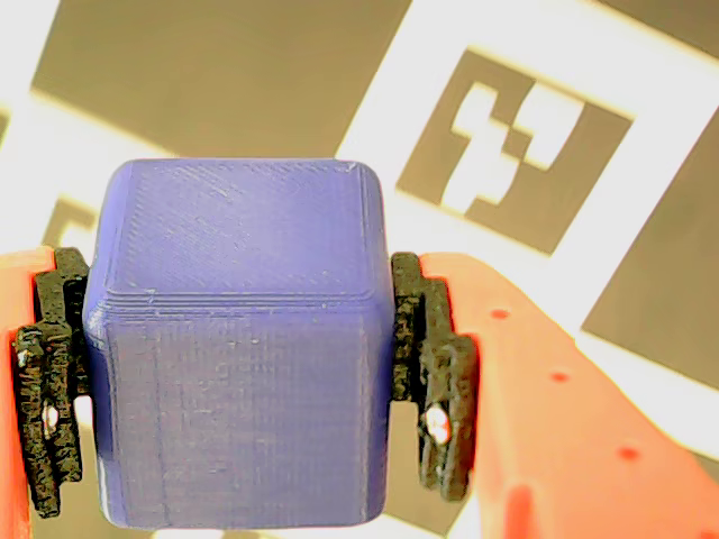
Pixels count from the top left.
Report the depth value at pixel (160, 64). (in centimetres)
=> Its depth is about 19.8 centimetres.
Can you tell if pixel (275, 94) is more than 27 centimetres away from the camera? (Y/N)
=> N.
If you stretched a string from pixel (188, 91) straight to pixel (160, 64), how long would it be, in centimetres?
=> Around 1.1 centimetres, point to point.
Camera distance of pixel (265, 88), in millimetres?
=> That's 199 millimetres.
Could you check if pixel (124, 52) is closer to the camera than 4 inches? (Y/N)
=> N.
